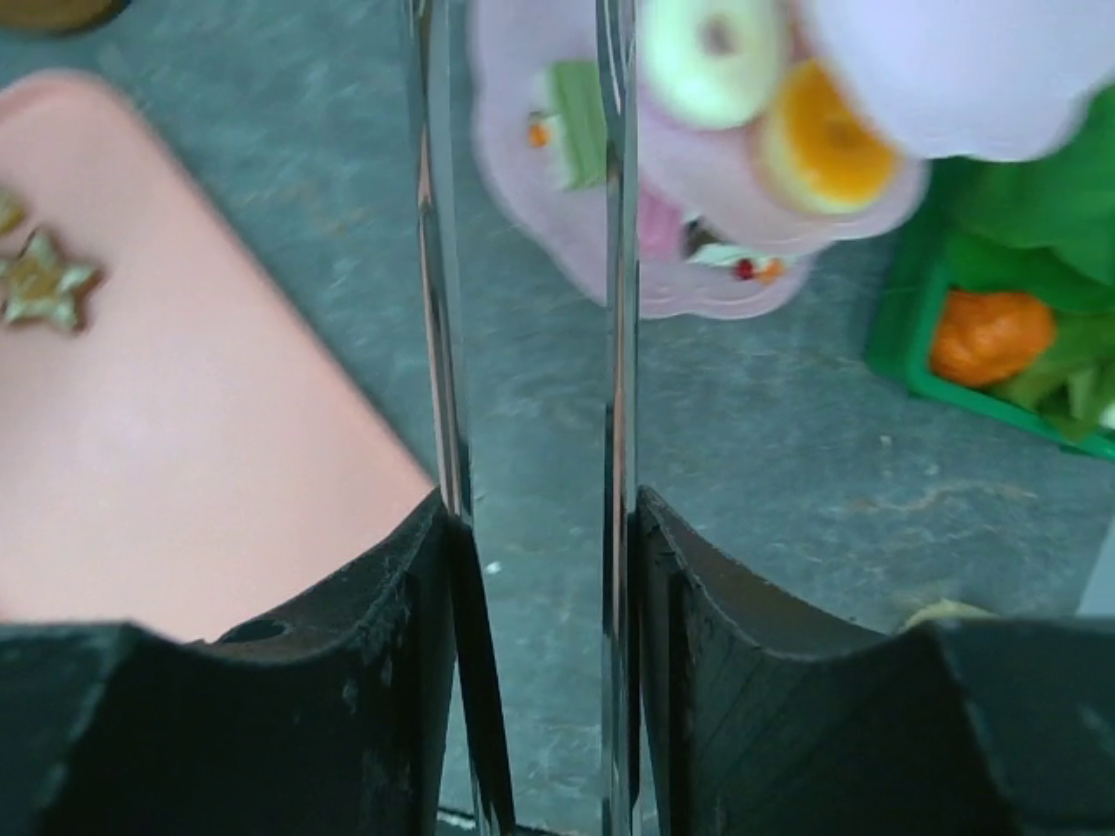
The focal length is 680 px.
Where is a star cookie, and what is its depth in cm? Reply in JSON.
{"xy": [44, 286], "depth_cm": 33.5}
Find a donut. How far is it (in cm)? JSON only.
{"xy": [715, 53], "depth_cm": 27.7}
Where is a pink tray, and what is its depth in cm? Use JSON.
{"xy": [195, 462], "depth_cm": 36.5}
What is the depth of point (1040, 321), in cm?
40.6
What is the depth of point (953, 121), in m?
0.229
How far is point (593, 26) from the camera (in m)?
0.396
